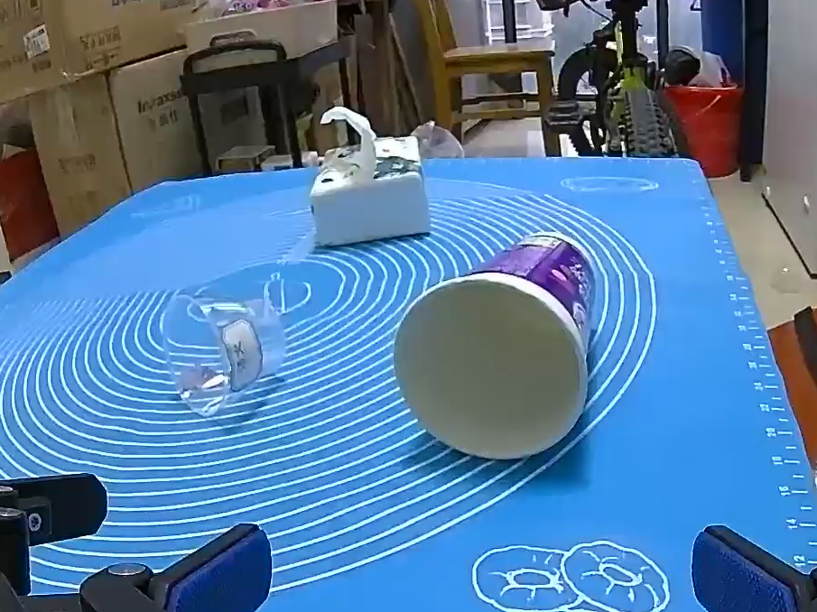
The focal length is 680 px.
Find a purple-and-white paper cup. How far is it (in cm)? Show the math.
Position in the image: (491, 351)
Endpoints: (397, 340), (587, 349)
Size in pixels = √((587 - 397)² + (349 - 340)²) = 190 px
Actual size ≈ 7.8 cm
Distance = focal length × actual size / size in pixels = 680 × 7.8 / 190 = 27.9 cm
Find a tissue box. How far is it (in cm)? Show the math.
Position in the image: (356, 205)
Endpoints: (311, 199), (423, 182)
Size in pixels = √((423 - 311)² + (199 - 182)²) = 113 px
Actual size ≈ 8.8 cm
Distance = focal length × actual size / size in pixels = 680 × 8.8 / 113 = 53.0 cm
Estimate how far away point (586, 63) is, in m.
1.577
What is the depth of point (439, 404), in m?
0.285
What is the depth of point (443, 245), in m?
0.507
